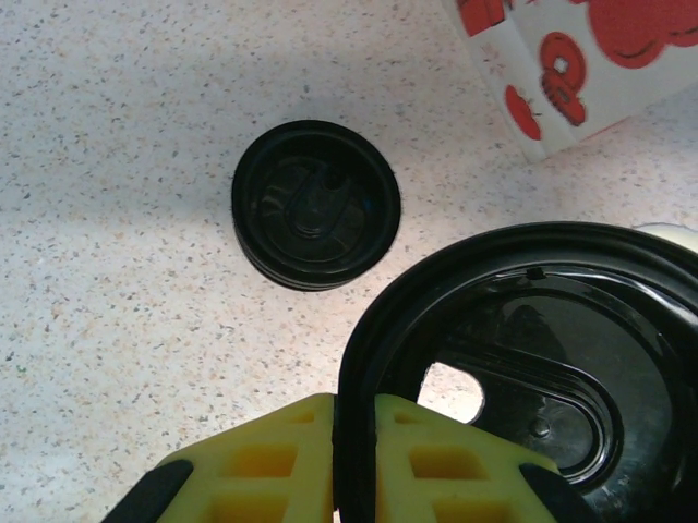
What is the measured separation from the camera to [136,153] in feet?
0.874

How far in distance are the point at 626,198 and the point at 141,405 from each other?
0.358 metres

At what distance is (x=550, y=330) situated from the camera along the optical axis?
0.102 m

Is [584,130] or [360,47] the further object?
[360,47]

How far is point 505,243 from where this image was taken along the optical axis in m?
0.088

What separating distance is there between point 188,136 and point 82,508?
0.781ft

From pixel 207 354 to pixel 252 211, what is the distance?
108mm

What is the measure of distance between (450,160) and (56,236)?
0.846 ft

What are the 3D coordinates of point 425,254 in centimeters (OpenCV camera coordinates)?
(5.2, -0.4, 28.5)

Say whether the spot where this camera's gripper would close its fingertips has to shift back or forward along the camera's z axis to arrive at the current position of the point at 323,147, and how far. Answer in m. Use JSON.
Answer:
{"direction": "forward", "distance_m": 0.141}

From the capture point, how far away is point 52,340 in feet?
0.843

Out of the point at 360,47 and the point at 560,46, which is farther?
the point at 360,47

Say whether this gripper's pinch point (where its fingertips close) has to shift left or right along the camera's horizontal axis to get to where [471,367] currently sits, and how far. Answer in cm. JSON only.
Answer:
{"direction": "right", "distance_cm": 2.9}

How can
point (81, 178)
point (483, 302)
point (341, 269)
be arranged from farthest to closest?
point (81, 178), point (341, 269), point (483, 302)

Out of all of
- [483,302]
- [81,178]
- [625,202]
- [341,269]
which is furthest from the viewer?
[625,202]

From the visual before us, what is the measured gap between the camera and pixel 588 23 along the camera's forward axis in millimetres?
195

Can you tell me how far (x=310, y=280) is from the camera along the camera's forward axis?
0.211 meters

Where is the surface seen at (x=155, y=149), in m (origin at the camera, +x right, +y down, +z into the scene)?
(-0.123, -0.071, 0.268)

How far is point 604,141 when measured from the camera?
303mm

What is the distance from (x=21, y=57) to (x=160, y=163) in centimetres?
10.6

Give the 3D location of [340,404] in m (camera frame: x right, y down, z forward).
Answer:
(-0.002, 0.029, 0.085)

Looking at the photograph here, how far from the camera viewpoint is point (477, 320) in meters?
0.103

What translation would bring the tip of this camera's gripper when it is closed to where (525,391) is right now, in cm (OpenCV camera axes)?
(4.3, -0.2, 1.2)

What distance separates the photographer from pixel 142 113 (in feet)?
0.878

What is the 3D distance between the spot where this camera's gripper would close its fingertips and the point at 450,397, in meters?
0.208

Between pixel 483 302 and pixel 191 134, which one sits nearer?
pixel 483 302

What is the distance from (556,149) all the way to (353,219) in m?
0.137
